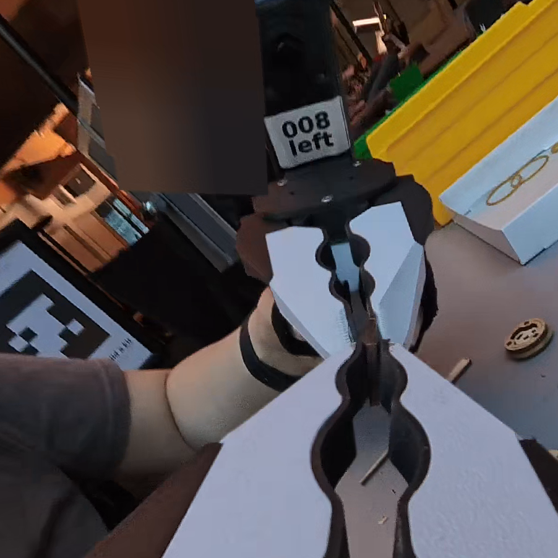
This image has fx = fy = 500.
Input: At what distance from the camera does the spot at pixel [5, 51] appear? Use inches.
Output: 210.6 in.
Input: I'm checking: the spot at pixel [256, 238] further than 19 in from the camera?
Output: No.
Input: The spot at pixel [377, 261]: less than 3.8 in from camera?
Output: No.
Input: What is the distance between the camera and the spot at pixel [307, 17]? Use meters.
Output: 0.235 m.
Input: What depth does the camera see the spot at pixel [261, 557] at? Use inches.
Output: 2.7 in.
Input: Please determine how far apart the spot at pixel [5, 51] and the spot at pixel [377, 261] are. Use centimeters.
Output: 591.7 cm.
